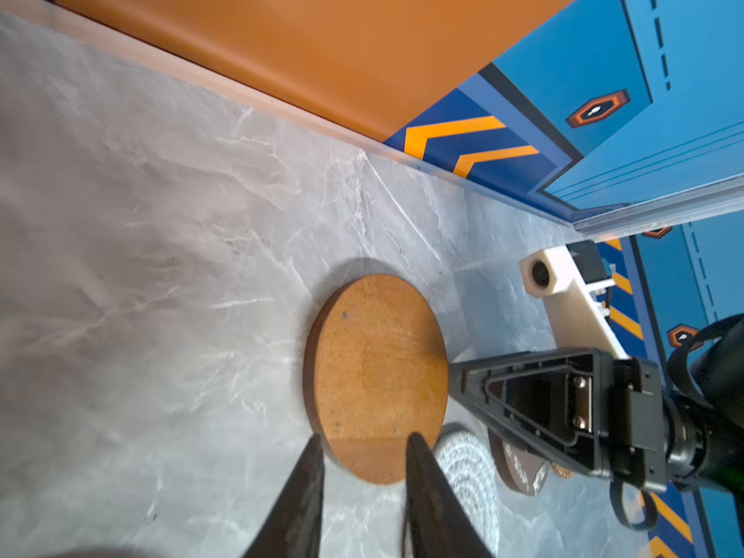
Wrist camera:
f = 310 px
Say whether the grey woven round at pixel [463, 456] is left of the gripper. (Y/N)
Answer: N
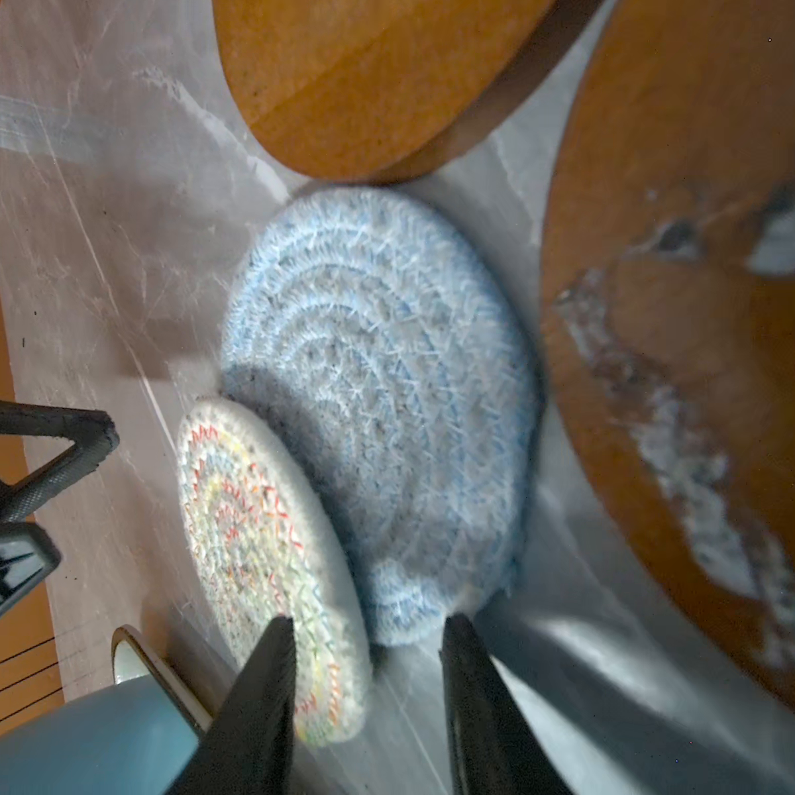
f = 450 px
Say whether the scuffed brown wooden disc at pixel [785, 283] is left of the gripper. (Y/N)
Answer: N
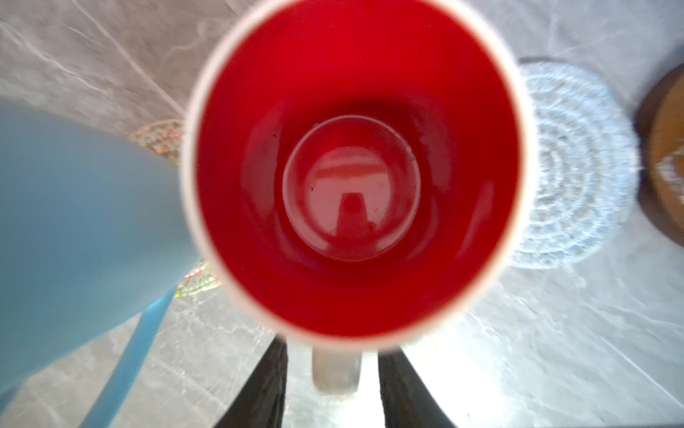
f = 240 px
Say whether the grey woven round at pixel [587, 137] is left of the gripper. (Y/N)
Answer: N
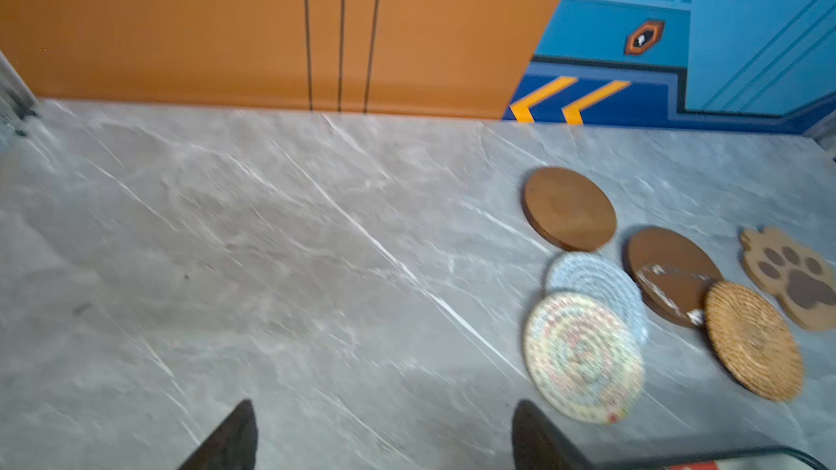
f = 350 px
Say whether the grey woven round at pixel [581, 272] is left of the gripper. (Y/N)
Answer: N
